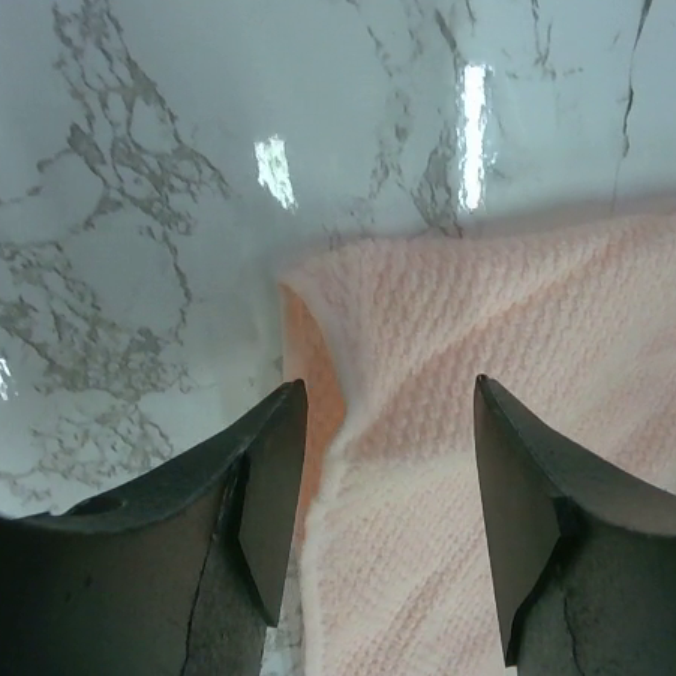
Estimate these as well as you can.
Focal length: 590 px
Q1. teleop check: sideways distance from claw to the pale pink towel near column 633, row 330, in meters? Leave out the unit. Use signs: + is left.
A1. -0.092

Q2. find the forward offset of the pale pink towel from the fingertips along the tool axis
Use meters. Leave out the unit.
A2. 0.057

